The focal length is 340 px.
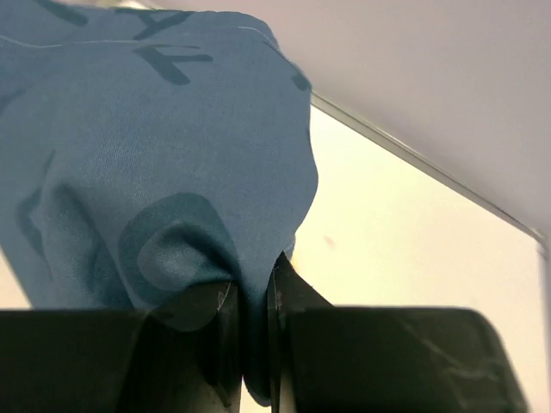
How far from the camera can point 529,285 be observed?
31.89 inches

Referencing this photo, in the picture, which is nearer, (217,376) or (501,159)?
(217,376)

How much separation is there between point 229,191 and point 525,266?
0.967 meters

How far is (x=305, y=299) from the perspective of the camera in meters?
0.084

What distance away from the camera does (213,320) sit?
0.068 metres

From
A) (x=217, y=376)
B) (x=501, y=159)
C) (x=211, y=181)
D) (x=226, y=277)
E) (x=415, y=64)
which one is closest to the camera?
(x=217, y=376)

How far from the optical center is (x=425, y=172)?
30.37 inches

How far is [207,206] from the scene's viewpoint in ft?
0.382

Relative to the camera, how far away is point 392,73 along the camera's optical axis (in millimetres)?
620

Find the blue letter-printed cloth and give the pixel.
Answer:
(156, 155)

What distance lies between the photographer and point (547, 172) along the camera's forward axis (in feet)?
2.482

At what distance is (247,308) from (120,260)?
4.7 centimetres

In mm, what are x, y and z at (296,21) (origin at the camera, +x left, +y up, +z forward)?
(-42, 327, 571)

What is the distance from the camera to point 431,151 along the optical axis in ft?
2.594

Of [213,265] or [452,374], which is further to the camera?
[213,265]

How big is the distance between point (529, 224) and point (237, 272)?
3.558ft

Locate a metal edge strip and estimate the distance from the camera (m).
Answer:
(413, 158), 0.768 m

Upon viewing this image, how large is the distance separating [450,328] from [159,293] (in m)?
0.094

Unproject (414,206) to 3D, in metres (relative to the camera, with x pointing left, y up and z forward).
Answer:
(-0.306, 0.013, 0.720)
